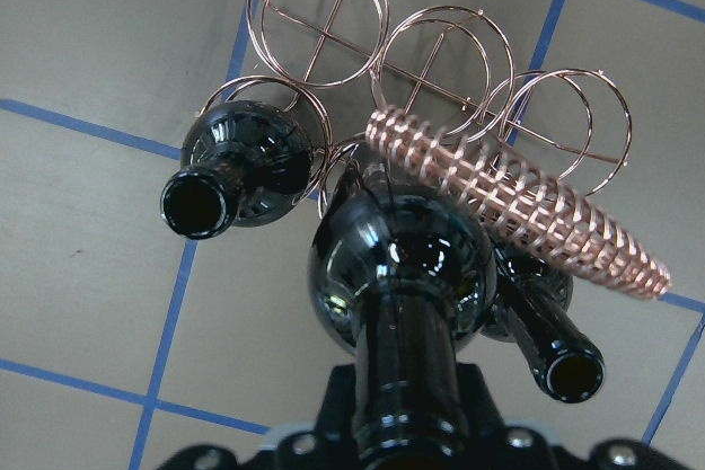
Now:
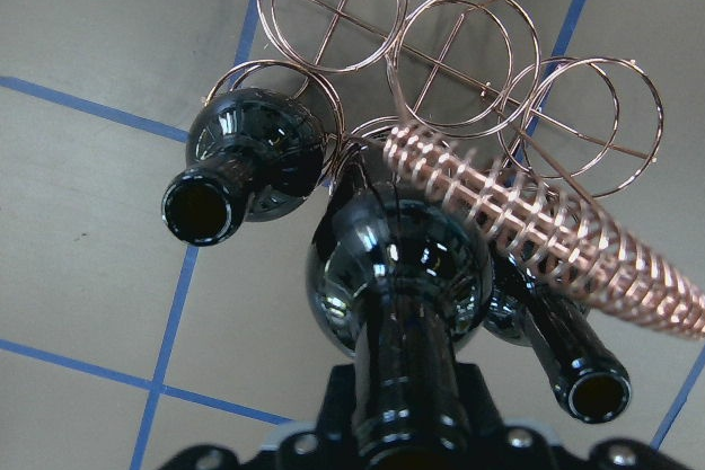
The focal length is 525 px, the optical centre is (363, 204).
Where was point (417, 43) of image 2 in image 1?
[400, 61]
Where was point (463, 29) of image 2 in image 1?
[442, 48]
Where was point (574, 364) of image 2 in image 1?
[551, 346]
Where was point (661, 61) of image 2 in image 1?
[630, 74]
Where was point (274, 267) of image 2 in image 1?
[266, 279]
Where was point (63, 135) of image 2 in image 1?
[60, 154]
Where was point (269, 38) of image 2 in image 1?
[259, 56]
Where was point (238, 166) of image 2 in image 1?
[230, 169]
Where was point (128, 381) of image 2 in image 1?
[122, 397]
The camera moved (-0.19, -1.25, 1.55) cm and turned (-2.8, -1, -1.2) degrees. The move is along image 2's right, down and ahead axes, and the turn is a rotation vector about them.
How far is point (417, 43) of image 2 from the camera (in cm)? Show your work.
Same point in image 1: (400, 61)
Lens distortion: small
Corrected for the turn = (400, 61) rotated by (2.8, 1, 1.2) degrees = (413, 34)
Shift in y = 34 - 43 = -9 px, too small to triangulate
Depth: about 41.3 cm
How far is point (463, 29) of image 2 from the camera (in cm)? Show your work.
Same point in image 1: (442, 48)
Lens distortion: small
Corrected for the turn = (442, 48) rotated by (2.8, 1, 1.2) degrees = (456, 21)
Shift in y = 21 - 29 = -8 px, too small to triangulate
Depth: about 41.1 cm
